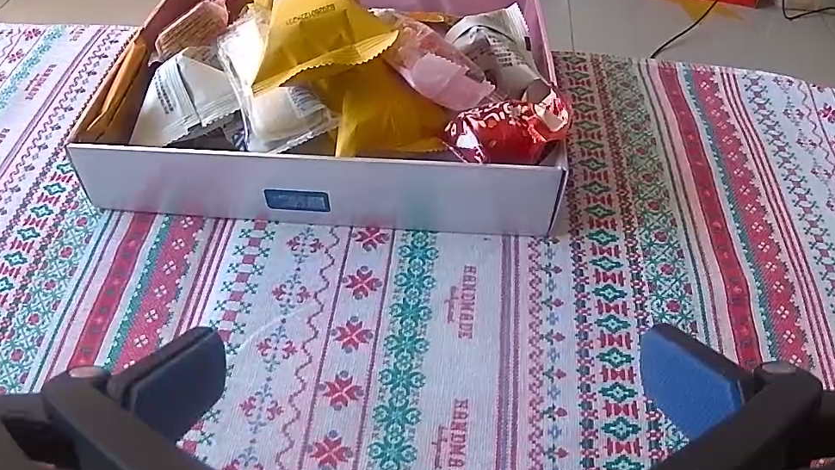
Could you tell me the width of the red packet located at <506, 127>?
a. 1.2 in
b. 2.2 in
a
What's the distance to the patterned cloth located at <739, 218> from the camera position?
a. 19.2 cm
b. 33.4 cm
b
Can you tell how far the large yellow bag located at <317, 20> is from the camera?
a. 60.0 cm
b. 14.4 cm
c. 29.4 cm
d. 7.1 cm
c
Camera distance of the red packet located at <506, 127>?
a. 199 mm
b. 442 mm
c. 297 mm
c
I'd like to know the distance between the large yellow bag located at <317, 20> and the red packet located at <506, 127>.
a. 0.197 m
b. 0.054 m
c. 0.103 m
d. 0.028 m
c
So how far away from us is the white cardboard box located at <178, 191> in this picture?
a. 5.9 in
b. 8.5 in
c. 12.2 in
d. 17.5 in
c
